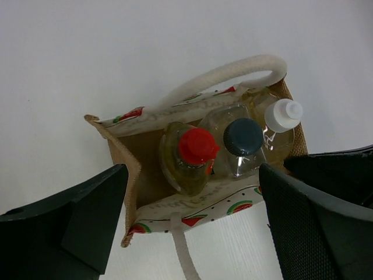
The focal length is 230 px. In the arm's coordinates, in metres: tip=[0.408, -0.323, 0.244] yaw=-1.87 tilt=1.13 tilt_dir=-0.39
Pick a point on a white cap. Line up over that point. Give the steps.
White cap: at (284, 115)
Going straight down, the gripper lands at: (176, 179)
Offset right in the image ≈ 0.097 m
Offset up in the image ≈ 0.058 m
Image right, in the arm's axes = (cos(yaw), sin(yaw)) = (cos(-1.87), sin(-1.87)) = (-0.295, -0.956)
Image up, in the arm's axes = (-sin(yaw), cos(yaw)) = (0.956, -0.295)
Move = offset right * image right + offset up * image up = 0.097 * (-0.295, -0.956) + 0.058 * (0.956, -0.295) = (0.027, -0.110) m
Target = tip + move = (0.408, -0.323) + (0.027, -0.110) = (0.435, -0.433) m
Distance to move = sqrt(0.027^2 + (-0.110)^2) = 0.113 m
Lined up before the move (within 0.02 m)? 0.113 >= 0.02, so no
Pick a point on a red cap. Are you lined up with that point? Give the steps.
Red cap: at (197, 145)
Going straight down, the gripper lands at: (176, 179)
Offset right in the image ≈ 0.009 m
Offset up in the image ≈ 0.022 m
Image right, in the arm's axes = (cos(yaw), sin(yaw)) = (cos(-1.87), sin(-1.87)) = (-0.295, -0.956)
Image up, in the arm's axes = (-sin(yaw), cos(yaw)) = (0.956, -0.295)
Move = offset right * image right + offset up * image up = 0.009 * (-0.295, -0.956) + 0.022 * (0.956, -0.295) = (0.018, -0.015) m
Target = tip + move = (0.408, -0.323) + (0.018, -0.015) = (0.426, -0.338) m
Distance to move = sqrt(0.018^2 + (-0.015)^2) = 0.023 m
Lined up (within 0.02 m)? 0.023 >= 0.02, so no
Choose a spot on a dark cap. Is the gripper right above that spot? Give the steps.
Dark cap: at (242, 137)
Going straight down, the gripper lands at: (176, 179)
Offset right in the image ≈ 0.056 m
Offset up in the image ≈ 0.035 m
Image right, in the arm's axes = (cos(yaw), sin(yaw)) = (cos(-1.87), sin(-1.87)) = (-0.295, -0.956)
Image up, in the arm's axes = (-sin(yaw), cos(yaw)) = (0.956, -0.295)
Move = offset right * image right + offset up * image up = 0.056 * (-0.295, -0.956) + 0.035 * (0.956, -0.295) = (0.017, -0.064) m
Target = tip + move = (0.408, -0.323) + (0.017, -0.064) = (0.425, -0.387) m
Distance to move = sqrt(0.017^2 + (-0.064)^2) = 0.066 m
Lined up (within 0.02 m)? 0.066 >= 0.02, so no
